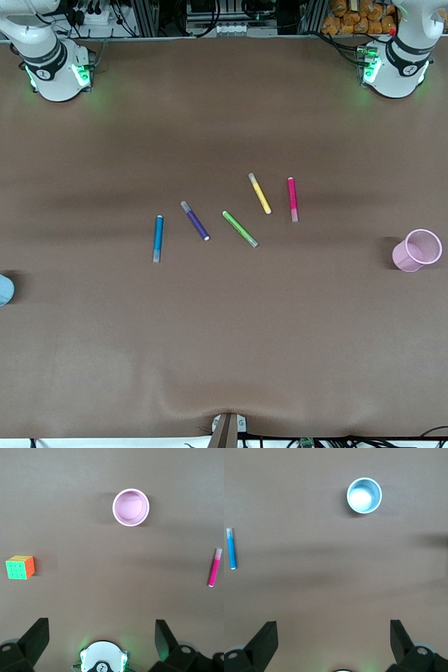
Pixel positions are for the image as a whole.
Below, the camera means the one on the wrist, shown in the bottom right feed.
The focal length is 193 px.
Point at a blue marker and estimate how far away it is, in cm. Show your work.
Position in the image: (231, 548)
Edges: (229, 528), (233, 569)
Span in pixels = √((233 - 229)² + (569 - 528)²) = 41 px
Actual span ≈ 13.0 cm
Distance = focal length · actual span / span in pixels = 193 · 13.0 / 41 = 61.2 cm
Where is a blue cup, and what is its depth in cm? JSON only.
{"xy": [364, 495], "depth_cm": 57.7}
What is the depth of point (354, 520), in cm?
59.6
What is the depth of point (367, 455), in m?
0.561
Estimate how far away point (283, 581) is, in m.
0.634
